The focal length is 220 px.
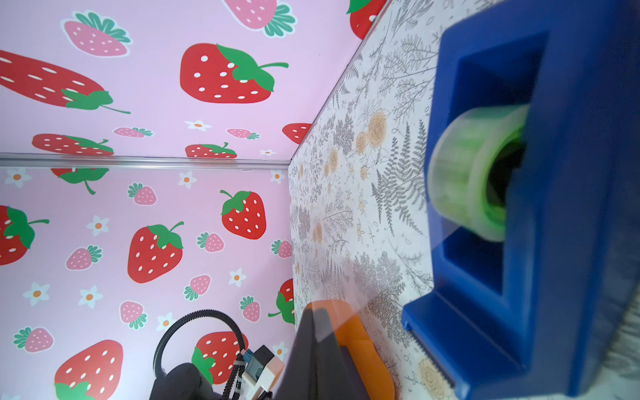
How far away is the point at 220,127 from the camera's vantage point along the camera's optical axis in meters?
0.617

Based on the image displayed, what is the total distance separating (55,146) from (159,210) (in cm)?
31.8

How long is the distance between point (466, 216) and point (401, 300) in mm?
183

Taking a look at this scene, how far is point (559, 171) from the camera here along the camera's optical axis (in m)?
0.064

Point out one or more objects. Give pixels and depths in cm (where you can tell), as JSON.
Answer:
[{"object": "clear tape strip", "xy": [381, 280]}, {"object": "green roll", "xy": [464, 173], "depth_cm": 7.8}]

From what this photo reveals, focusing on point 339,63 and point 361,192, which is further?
point 339,63

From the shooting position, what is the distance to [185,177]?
847 millimetres

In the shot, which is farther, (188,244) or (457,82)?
(188,244)

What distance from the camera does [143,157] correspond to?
796 millimetres

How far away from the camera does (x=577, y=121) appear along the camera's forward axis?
0.199ft

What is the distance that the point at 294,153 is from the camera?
85.3 centimetres

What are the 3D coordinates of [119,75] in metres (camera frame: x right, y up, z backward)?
(-0.350, 0.198, -0.397)

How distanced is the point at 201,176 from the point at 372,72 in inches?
30.71

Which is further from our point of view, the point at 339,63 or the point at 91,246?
the point at 91,246

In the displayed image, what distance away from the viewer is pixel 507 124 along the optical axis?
0.072m

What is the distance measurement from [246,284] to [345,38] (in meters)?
0.814

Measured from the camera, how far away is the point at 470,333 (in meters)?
0.105

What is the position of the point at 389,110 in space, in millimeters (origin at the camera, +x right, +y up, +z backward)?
(81, 88, -249)
